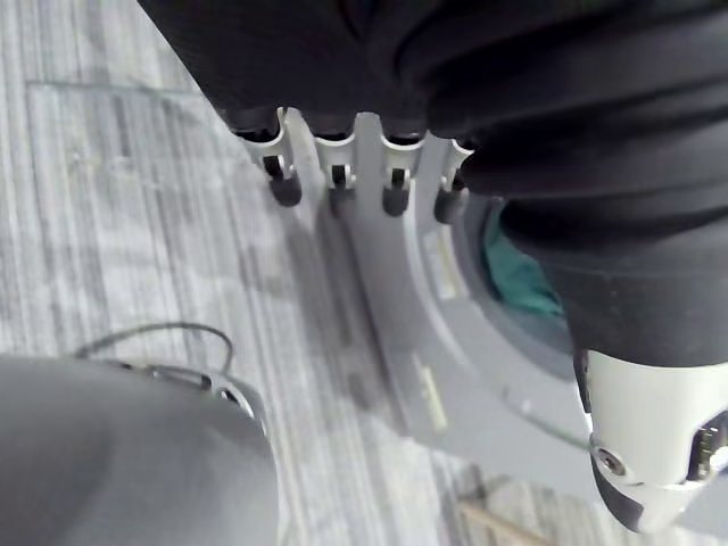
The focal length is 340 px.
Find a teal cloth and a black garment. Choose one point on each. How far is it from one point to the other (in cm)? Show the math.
Teal cloth: pixel (524, 289), depth: about 37.3 cm
Black garment: pixel (589, 105), depth: about 4.0 cm
Gap across the image: about 14.5 cm
Depth gap = 37.3 - 4.0 = 33.3 cm
Straight-line distance = sqrt(gap across the image^2 + depth gap^2) = sqrt(14.5^2 + 33.3^2) = 36.3 cm
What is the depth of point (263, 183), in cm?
62.8
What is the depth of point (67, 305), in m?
0.471
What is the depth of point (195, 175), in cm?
57.9
